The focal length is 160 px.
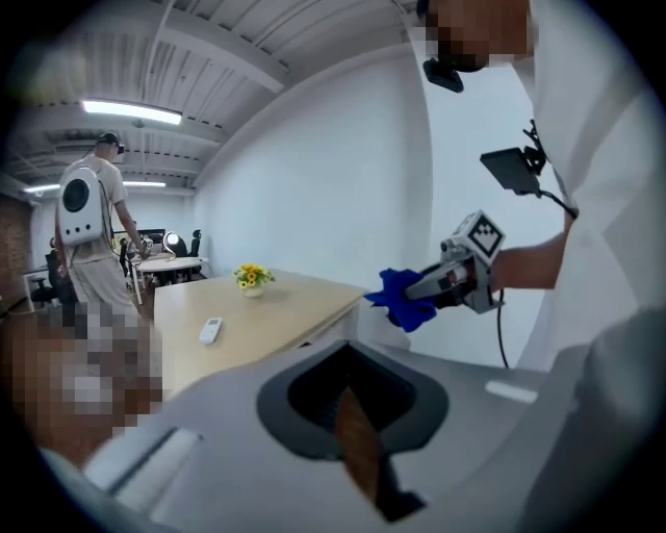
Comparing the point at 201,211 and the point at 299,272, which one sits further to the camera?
the point at 201,211

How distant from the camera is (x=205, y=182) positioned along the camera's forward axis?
2.549 m

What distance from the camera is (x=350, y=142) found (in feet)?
2.932

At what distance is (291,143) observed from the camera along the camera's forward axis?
1166 millimetres

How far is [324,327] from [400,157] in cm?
96.0

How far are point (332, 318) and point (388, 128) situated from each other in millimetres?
1107

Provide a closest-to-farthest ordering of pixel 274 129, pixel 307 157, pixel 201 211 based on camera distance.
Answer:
pixel 307 157 < pixel 274 129 < pixel 201 211

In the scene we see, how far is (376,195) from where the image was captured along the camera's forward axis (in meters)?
0.866

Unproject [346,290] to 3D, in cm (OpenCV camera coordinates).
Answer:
(5.8, 16.2, 94.0)

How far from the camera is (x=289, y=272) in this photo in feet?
4.399

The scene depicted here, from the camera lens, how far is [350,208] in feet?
3.172

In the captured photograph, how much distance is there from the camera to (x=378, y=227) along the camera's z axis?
0.889 m

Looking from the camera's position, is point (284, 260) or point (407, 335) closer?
point (407, 335)

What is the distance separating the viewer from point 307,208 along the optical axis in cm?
115.6

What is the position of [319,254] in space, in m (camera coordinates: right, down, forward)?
(-0.120, -0.072, 1.143)

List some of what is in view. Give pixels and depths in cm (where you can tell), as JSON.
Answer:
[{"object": "white backpack", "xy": [90, 223]}, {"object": "remote", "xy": [211, 329], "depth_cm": 43.3}]

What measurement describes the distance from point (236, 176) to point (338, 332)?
7.426 ft

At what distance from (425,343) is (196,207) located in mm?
5006
